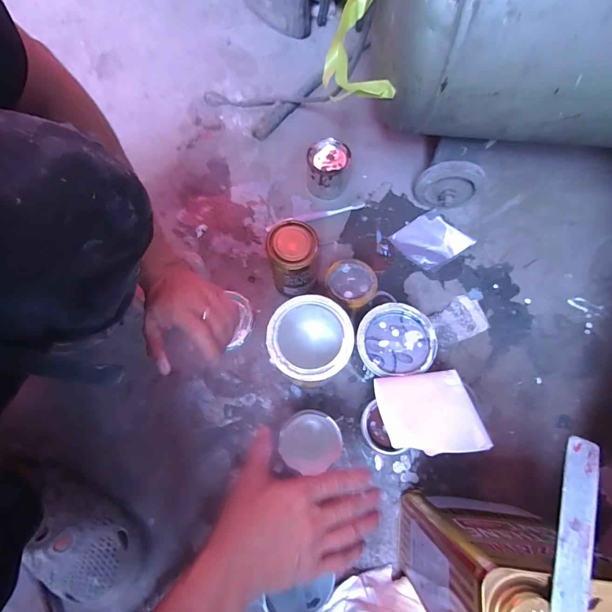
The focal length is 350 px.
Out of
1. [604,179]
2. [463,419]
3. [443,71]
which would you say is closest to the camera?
[443,71]

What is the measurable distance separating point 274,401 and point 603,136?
0.548 metres

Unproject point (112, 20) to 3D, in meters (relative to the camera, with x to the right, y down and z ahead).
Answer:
(-0.447, -0.660, 0.808)

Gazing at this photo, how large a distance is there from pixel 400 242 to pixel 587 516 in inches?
17.66

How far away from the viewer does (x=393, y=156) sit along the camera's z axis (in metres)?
0.676

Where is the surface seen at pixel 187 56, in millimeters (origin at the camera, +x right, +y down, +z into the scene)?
(-265, -560, 783)

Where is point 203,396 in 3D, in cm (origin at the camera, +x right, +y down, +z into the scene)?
(-16.0, 14.1, 54.5)

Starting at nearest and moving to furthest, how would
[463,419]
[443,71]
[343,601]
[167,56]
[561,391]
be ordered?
1. [443,71]
2. [463,419]
3. [343,601]
4. [561,391]
5. [167,56]

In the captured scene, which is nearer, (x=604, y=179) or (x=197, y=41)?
(x=604, y=179)

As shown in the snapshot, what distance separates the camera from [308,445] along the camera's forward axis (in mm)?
504

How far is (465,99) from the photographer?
37.1 cm

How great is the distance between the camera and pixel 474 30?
31.0cm

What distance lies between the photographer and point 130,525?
0.476m

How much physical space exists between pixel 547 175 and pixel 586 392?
390mm

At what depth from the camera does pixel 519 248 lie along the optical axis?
0.613 m

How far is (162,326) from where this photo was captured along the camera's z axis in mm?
406

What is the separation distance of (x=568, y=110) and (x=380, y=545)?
0.578 meters

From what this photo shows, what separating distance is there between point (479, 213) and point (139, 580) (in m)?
0.763

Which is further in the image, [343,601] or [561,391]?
[561,391]

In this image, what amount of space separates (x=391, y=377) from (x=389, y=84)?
1.109 feet

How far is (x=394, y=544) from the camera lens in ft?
1.593

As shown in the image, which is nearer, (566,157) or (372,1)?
(372,1)

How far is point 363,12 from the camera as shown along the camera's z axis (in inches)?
15.17
